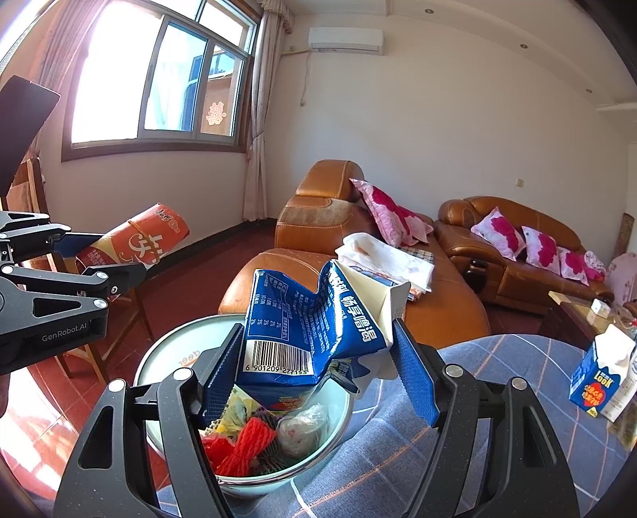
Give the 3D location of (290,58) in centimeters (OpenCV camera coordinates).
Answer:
(-28.4, -235.8, 213.2)

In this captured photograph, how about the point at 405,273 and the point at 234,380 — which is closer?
the point at 234,380

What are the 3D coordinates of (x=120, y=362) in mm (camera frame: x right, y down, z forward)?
(-861, 447, 763)

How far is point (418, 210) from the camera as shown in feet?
7.93

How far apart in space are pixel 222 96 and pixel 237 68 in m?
0.37

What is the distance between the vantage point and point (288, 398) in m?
0.10

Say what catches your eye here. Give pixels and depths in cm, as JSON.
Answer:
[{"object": "crumpled blue milk carton", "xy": [315, 322], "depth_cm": 12.6}, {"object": "pale blue basin", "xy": [167, 350], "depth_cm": 24.0}, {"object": "checked tablecloth", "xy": [391, 458], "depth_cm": 13.5}]

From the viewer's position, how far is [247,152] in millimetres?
2317

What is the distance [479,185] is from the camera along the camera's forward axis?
6.983 feet

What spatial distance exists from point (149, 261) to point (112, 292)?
0.05 meters

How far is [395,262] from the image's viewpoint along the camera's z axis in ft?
3.32

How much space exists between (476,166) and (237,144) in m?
2.52

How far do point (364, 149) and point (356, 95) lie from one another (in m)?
0.62

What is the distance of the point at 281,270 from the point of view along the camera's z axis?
3.099 ft

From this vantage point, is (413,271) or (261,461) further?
(413,271)

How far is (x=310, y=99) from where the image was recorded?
2.28 m

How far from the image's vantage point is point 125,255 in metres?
0.14

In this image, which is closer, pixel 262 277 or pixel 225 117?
pixel 262 277
